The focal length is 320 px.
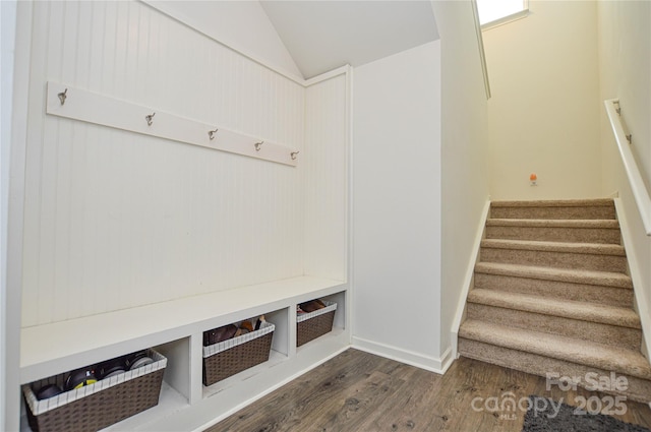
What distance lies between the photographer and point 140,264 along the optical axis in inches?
64.9

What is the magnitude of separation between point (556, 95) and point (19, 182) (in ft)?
15.2

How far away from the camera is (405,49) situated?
7.02ft

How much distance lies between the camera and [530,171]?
3.78 metres

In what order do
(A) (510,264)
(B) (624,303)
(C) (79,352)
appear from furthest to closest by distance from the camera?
(A) (510,264) > (B) (624,303) > (C) (79,352)

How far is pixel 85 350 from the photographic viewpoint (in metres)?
1.09

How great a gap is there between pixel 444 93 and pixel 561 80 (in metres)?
2.57

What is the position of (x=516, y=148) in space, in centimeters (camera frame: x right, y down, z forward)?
(232, -82, 386)

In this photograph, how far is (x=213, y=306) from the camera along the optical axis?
1.64 metres

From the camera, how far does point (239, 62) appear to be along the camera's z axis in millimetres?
2129

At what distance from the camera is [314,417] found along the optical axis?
4.93ft

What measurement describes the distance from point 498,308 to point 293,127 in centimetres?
203

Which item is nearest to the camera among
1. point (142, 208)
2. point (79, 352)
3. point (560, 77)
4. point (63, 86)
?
point (79, 352)

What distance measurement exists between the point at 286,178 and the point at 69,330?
1.57 m

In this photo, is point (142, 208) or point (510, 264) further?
point (510, 264)

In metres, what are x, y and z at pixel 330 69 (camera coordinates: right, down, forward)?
(0.04, -1.15, 2.48)

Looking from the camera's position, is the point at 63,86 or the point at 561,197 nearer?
the point at 63,86

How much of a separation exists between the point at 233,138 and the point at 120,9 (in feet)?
2.72

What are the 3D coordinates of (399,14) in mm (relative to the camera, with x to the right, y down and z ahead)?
(457, -1248, 1966)

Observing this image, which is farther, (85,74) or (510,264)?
(510,264)

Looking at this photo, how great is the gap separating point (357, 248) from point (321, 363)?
2.66 ft

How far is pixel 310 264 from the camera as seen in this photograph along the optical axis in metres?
2.54

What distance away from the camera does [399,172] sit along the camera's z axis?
84.8 inches
